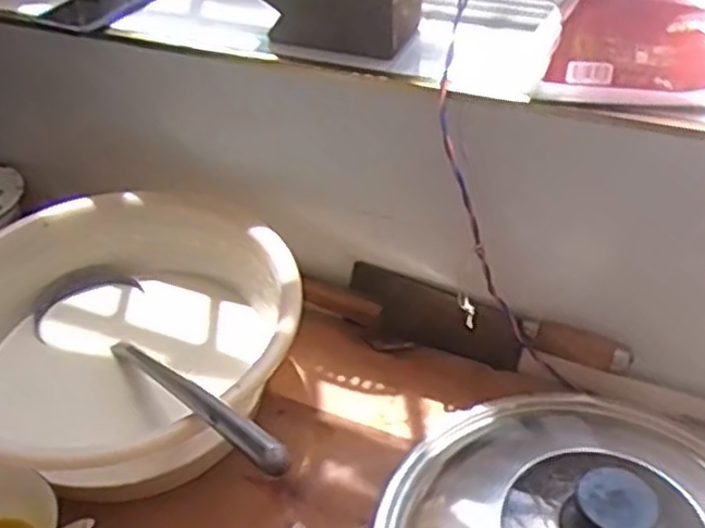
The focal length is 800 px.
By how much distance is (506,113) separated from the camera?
2.227ft

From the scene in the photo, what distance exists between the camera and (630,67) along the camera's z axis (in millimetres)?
650

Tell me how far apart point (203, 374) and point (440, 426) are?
24.2 centimetres

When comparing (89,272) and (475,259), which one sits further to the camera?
(89,272)

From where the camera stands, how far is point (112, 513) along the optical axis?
2.349 ft

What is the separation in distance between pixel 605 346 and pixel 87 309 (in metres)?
0.569

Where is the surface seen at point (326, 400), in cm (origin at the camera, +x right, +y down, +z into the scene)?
(-2.6, 13.9, 81.2)

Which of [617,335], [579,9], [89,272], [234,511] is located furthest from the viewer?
[89,272]

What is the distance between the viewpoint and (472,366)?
0.868 meters

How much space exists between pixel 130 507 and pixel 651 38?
60.5 cm

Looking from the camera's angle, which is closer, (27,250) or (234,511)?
(234,511)

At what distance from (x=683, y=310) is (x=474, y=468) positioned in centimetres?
26.4

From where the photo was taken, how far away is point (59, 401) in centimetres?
83.2

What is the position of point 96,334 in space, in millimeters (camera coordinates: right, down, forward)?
(-275, 75, 846)

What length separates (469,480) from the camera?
2.364 feet

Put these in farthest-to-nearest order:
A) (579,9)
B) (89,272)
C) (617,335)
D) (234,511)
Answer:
(89,272)
(617,335)
(234,511)
(579,9)

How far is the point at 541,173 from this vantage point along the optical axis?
68.2 cm

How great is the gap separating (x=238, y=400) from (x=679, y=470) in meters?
0.381

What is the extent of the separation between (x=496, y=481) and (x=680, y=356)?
251 millimetres

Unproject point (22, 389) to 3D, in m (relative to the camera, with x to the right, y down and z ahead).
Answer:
(-0.350, 0.133, 0.832)

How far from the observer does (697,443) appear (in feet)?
2.473

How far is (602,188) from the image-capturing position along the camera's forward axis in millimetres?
701
